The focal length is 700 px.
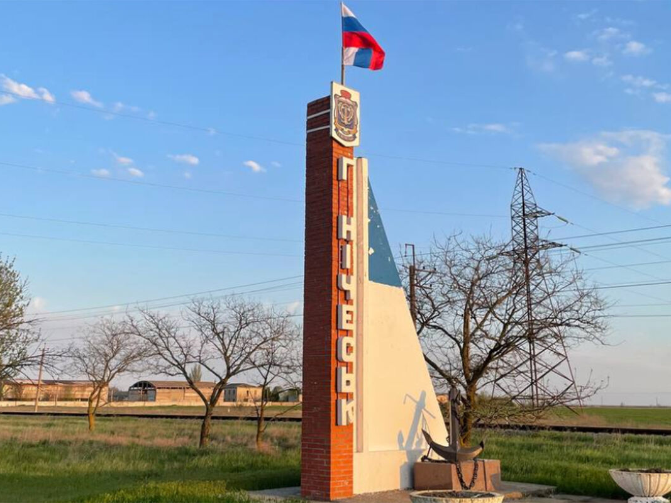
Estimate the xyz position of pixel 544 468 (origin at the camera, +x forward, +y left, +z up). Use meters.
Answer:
(16.85, -5.04, -5.23)

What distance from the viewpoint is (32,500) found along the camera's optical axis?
13632 mm

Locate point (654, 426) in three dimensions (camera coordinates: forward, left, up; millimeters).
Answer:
(43837, -20090, -11011)

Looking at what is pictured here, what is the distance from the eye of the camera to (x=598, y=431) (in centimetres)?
3390

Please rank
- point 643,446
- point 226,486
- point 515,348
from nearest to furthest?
point 226,486, point 515,348, point 643,446

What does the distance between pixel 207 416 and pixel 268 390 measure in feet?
13.2

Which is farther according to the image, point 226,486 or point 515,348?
point 515,348

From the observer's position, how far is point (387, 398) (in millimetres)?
13956

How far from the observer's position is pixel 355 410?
43.4 feet

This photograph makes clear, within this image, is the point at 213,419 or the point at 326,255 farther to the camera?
the point at 213,419

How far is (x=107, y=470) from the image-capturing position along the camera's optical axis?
62.9ft

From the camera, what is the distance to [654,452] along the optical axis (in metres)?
22.7

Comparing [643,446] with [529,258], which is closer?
[529,258]

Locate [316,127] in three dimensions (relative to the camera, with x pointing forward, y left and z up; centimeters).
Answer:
(1398, 39, 247)

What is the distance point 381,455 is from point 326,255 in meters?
3.97

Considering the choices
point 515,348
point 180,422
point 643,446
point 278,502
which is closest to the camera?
point 278,502

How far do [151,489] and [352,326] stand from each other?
4718mm

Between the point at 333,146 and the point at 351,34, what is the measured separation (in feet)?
9.42

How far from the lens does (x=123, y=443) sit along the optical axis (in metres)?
27.8

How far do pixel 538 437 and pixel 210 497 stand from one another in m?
22.0

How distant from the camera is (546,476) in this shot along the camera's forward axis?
15.6 m

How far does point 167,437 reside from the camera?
31648mm

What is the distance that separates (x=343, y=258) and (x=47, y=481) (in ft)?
31.7
